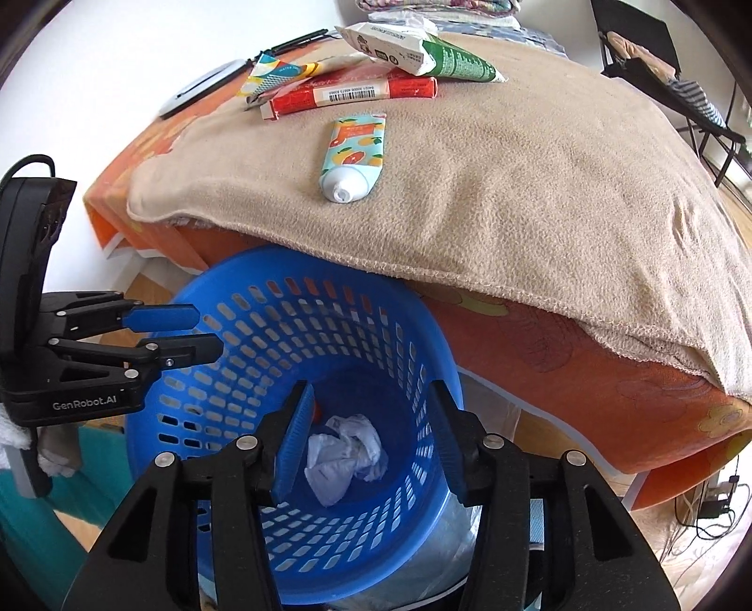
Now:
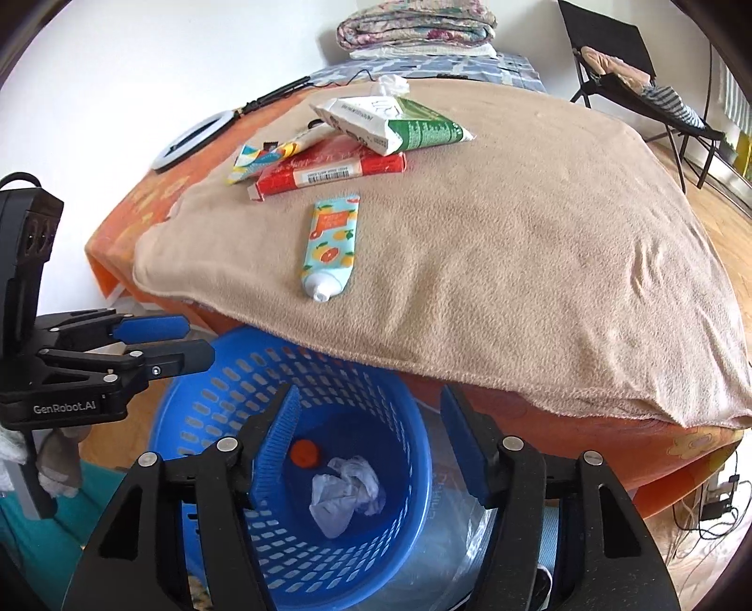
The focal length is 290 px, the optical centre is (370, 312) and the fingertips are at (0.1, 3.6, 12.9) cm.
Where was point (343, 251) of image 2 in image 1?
[369, 154]
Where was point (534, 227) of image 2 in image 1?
[576, 160]
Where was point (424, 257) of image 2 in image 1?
[463, 169]
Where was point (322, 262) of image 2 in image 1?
[345, 164]
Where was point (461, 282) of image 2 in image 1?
[508, 195]
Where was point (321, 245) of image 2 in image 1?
[344, 150]
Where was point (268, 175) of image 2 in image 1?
[284, 93]
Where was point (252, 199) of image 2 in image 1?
[264, 118]
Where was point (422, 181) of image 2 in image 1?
[455, 106]
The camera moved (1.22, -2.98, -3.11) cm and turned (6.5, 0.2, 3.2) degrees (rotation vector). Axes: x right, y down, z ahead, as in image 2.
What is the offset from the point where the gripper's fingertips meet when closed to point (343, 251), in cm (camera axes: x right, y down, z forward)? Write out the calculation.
Match in image 1: (369, 154)
Lens distortion: too large to triangulate
Depth ≈ 17.7 cm
Right of the camera = (x - centre x) · depth / focal length = (343 - 370) · 17.7 / 290 = -1.6 cm
Down from the camera = (y - centre y) · depth / focal length = (251 - 312) · 17.7 / 290 = -3.7 cm
Offset = (right, down, depth) - fingertips = (-1.6, -3.7, 17.7) - (0.1, 3.6, 12.9) = (-1.7, -7.3, 4.8) cm
Between the fingers? no
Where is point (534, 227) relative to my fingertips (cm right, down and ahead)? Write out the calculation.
Match in image 1: (576, 160)
Lens distortion: too large to triangulate
Depth ≈ 17.4 cm
Right of the camera ≈ 11.5 cm
Down from the camera ≈ -6.0 cm
Offset = (right, down, depth) - fingertips = (11.5, -6.0, 17.4) - (0.1, 3.6, 12.9) = (11.4, -9.6, 4.5) cm
Between the fingers? no
